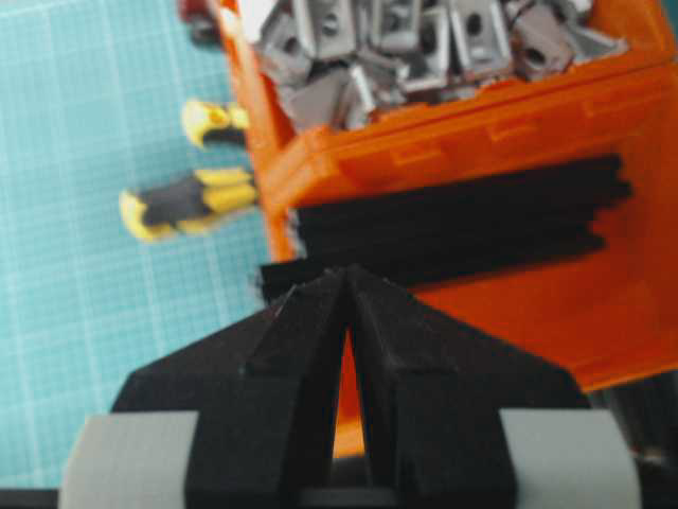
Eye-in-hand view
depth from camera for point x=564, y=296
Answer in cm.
~30.6 centimeters

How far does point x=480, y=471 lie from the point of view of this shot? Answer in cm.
~6.5 centimeters

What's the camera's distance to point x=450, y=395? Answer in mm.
~80 millimeters

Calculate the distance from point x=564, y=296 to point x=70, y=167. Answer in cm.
~38.9 centimeters

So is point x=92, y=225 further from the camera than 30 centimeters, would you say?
Yep

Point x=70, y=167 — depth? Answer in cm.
~53.0 centimeters

